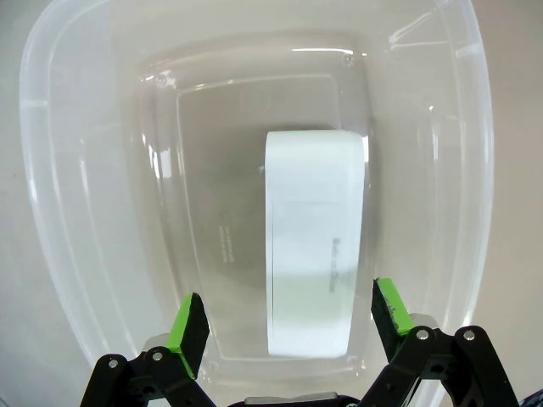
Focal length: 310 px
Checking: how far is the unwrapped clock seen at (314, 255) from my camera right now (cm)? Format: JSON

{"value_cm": 14.9}

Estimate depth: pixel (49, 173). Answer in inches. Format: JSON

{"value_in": 5.0}

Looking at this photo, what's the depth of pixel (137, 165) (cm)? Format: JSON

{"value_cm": 20.5}

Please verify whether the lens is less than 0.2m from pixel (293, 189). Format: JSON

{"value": true}

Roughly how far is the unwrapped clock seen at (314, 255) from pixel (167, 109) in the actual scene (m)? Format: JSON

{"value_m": 0.142}

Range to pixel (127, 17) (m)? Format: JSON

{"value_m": 0.161}

